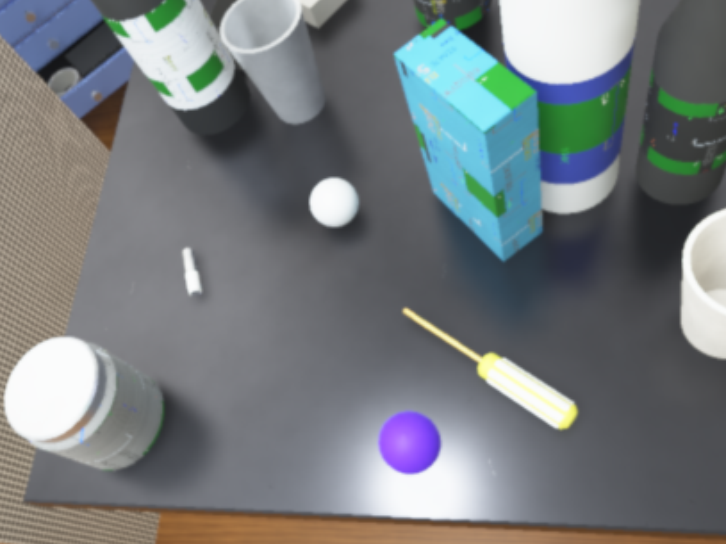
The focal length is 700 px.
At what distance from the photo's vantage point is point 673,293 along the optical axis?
50.5 centimetres

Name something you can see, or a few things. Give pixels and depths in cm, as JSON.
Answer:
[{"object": "bottle", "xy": [710, 49], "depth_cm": 40.3}, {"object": "ball", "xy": [334, 202], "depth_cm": 56.7}]

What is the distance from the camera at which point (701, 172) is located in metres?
0.496

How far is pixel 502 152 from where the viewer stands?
432mm

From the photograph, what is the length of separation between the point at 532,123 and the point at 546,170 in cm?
8.5

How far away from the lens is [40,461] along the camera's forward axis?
0.568m

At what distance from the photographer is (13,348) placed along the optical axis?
3.319 feet

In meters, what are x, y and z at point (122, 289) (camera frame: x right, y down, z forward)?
(-0.219, 0.016, 0.626)

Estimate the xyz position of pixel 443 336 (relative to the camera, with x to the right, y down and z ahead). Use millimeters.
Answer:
(59, 47, 519)

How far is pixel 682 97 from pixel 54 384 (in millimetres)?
452

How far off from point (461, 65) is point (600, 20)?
0.081 meters

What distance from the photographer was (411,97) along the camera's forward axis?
1.560 ft

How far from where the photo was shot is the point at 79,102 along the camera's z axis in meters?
1.760

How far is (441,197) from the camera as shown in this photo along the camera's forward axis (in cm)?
57.8
